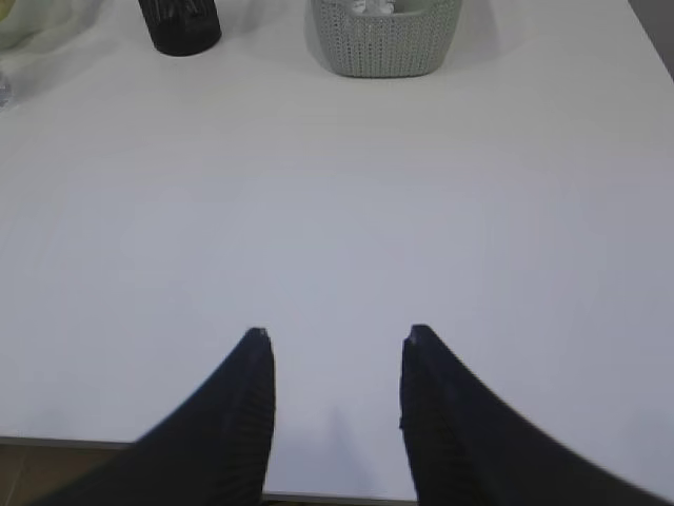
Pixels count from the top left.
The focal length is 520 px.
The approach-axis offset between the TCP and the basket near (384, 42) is 42.9 centimeters.
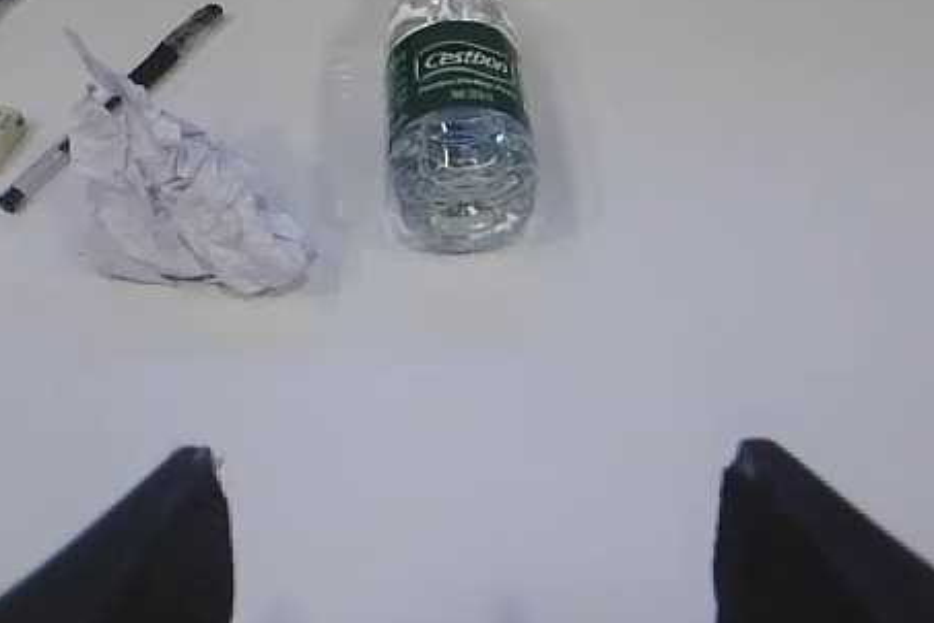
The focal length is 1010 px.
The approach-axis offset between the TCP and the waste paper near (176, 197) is 26.5 centimeters.
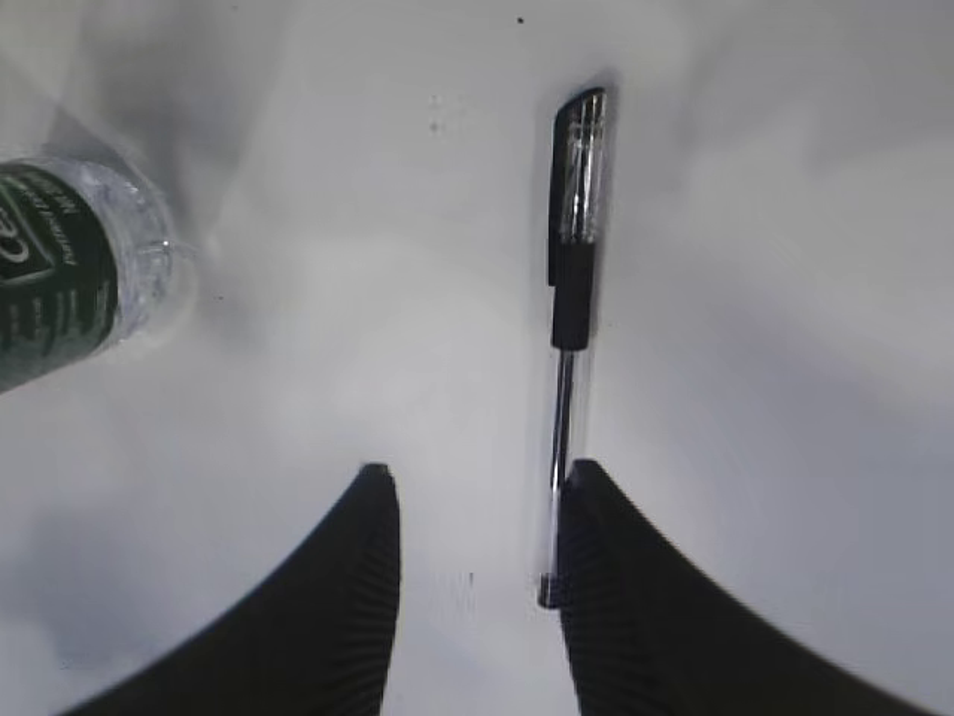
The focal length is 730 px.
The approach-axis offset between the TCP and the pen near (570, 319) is 8.2 centimeters.
